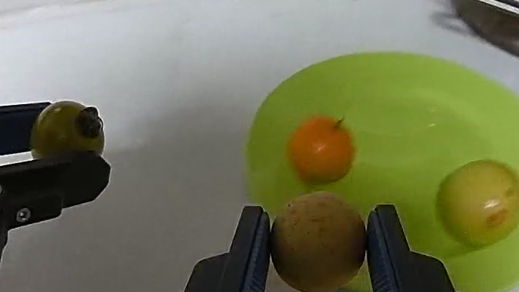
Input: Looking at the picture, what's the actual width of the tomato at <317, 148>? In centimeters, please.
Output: 3.9 centimeters.
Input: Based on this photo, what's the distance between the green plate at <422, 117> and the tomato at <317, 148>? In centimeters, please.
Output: 10.9 centimeters.
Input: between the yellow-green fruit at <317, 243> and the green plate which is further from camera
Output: The green plate.
